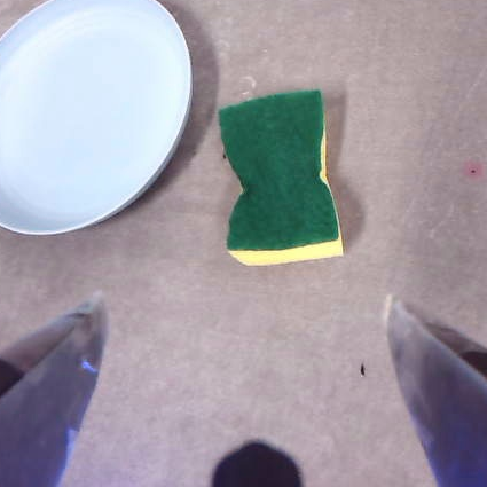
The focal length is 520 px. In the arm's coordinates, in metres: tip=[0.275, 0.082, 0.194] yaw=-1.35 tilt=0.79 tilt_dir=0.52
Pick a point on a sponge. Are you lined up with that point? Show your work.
Sponge: pixel (283, 220)
Spot straight below the gripper: (335, 368)
Gap right in the image ≈ -0.021 m
Gap up in the image ≈ 0.079 m
Image right, in the arm's axes = (cos(yaw), sin(yaw)) = (cos(-1.35), sin(-1.35)) = (0.219, -0.976)
Image up, in the arm's axes = (-sin(yaw), cos(yaw)) = (0.976, 0.219)
Move = gap right × image right + gap up × image up = -0.021 × (0.219, -0.976) + 0.079 × (0.976, 0.219) = (0.073, 0.038) m
New position = tip + move = (0.275, 0.082) + (0.073, 0.038) = (0.348, 0.120) m
Length of the move = √(0.073² + 0.038²) = 0.082 m
Lined up (within 0.02 m)? 0.082 ≥ 0.02, so no
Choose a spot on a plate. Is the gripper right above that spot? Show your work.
Plate: pixel (75, 109)
Spot straight below the gripper: (335, 368)
Gap right in the image ≈ -0.192 m
Gap up in the image ≈ 0.196 m
Image right, in the arm's axes = (cos(yaw), sin(yaw)) = (cos(-1.35), sin(-1.35)) = (0.219, -0.976)
Image up, in the arm's axes = (-sin(yaw), cos(yaw)) = (0.976, 0.219)
Move = gap right × image right + gap up × image up = -0.192 × (0.219, -0.976) + 0.196 × (0.976, 0.219) = (0.149, 0.230) m
New position = tip + move = (0.275, 0.082) + (0.149, 0.230) = (0.424, 0.312) m
Length of the move = √(0.149² + 0.230²) = 0.274 m
Lined up (within 0.02 m)? 0.274 ≥ 0.02, so no
